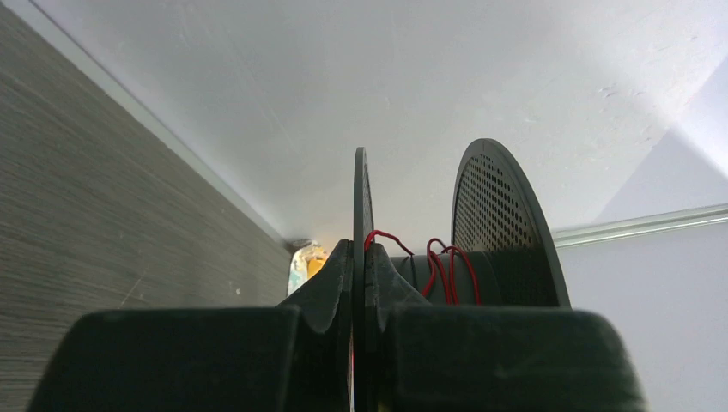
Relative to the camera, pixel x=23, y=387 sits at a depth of 19.6 cm.
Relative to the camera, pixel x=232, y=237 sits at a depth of 44.9 cm.
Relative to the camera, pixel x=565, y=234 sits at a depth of 79.7 cm.
